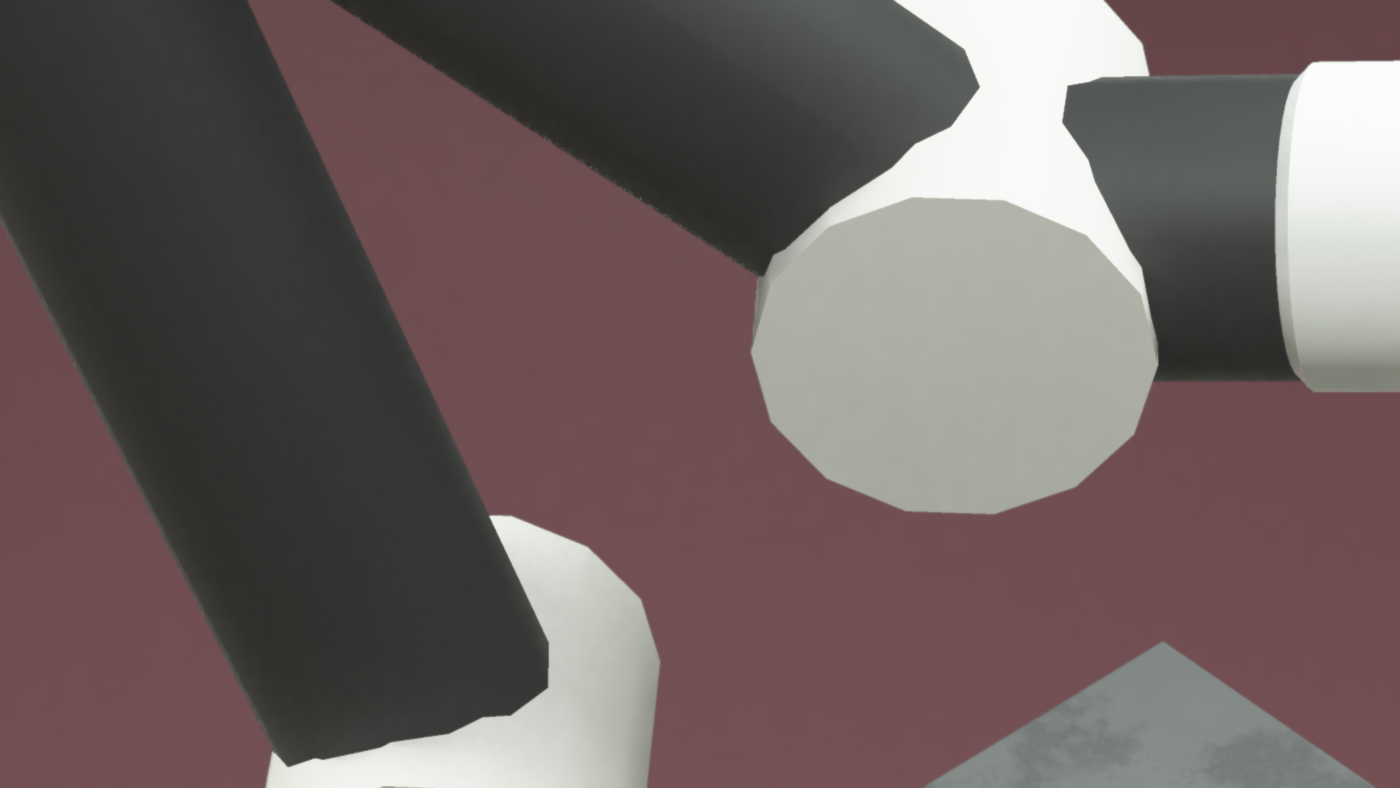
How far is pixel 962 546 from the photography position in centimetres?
266.1

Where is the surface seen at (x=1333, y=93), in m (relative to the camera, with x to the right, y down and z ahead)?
(0.124, -0.059, 1.092)

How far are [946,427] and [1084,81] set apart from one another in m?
0.075

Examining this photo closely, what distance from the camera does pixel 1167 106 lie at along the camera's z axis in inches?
43.42

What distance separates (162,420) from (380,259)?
5.782 feet

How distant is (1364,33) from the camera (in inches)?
118.27

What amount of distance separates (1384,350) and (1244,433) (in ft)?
5.404

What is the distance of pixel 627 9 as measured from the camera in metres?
1.054

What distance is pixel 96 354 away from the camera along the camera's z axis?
42.41 inches

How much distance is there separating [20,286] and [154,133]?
1.797 meters

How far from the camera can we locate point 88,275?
106.0 cm

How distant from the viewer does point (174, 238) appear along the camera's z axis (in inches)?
41.50

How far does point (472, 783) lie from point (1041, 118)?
17.5cm

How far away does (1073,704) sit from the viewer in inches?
56.32

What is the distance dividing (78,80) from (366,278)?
8.8cm

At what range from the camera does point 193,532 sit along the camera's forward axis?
110.2 centimetres

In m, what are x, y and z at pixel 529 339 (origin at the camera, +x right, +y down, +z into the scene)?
(-0.085, -0.027, 2.788)

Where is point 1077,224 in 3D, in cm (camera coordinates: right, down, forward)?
(7.3, -3.3, 108.0)
